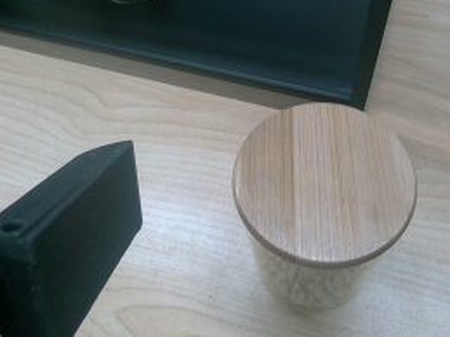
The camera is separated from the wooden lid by 136 mm.
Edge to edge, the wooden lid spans 65 mm.
